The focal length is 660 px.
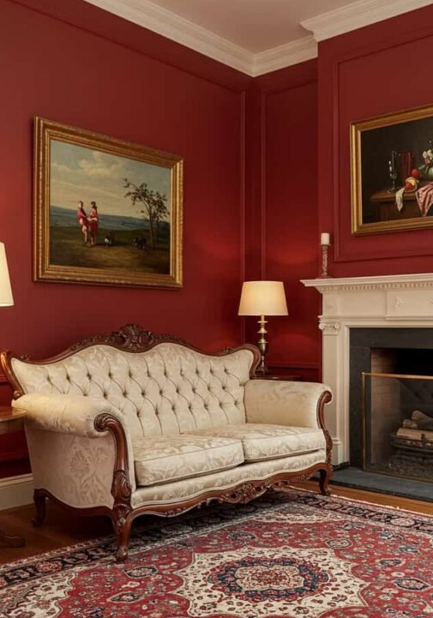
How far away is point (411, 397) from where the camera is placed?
430 centimetres

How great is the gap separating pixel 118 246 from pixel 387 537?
2.48 metres

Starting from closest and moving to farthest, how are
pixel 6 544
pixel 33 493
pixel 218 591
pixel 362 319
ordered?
pixel 218 591 → pixel 6 544 → pixel 33 493 → pixel 362 319

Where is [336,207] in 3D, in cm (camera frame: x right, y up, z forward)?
(86, 72, 476)

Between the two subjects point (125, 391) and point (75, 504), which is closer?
point (75, 504)

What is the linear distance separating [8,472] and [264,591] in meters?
1.96

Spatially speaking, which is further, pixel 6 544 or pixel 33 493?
pixel 33 493

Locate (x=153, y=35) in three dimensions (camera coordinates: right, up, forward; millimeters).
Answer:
(-436, 1894, 4745)

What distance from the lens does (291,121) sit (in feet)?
17.3

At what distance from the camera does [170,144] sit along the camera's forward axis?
15.9ft

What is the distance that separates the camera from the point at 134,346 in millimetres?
3960

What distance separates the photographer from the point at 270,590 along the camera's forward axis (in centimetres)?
244

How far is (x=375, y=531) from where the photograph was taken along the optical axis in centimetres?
315

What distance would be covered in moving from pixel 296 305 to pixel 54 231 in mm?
1980

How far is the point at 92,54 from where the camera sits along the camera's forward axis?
4.35m

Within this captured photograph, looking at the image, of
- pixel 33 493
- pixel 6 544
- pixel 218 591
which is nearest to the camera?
pixel 218 591

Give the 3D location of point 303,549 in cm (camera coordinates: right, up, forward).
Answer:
(39, -109, 289)

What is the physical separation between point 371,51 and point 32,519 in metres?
3.70

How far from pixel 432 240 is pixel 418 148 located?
1.99 feet

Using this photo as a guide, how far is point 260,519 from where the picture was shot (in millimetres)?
3414

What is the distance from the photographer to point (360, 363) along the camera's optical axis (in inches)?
180

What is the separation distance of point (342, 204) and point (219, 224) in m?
1.00

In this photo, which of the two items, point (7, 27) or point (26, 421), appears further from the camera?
point (7, 27)
